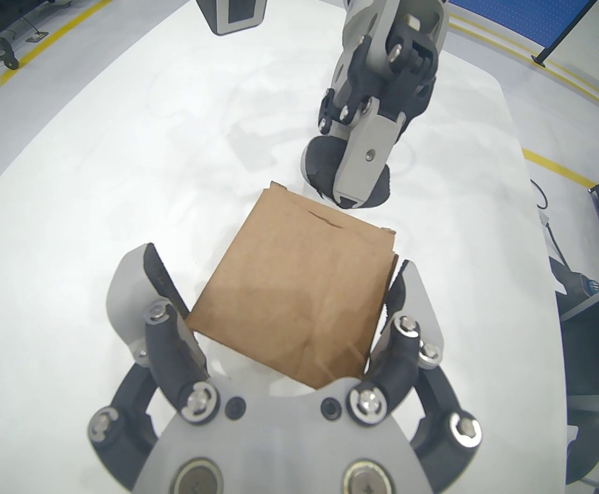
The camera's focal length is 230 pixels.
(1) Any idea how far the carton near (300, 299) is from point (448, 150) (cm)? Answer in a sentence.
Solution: As the crow flies, the carton near (300, 299) to point (448, 150) is 33 cm.
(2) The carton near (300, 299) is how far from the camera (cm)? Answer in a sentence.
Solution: Looking through the camera, the carton near (300, 299) is about 10 cm away.
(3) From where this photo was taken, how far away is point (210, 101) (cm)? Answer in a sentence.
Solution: In this image, the depth of point (210, 101) is roughly 26 cm.
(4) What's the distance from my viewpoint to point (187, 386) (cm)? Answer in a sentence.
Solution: The range from the camera to point (187, 386) is 6 cm.
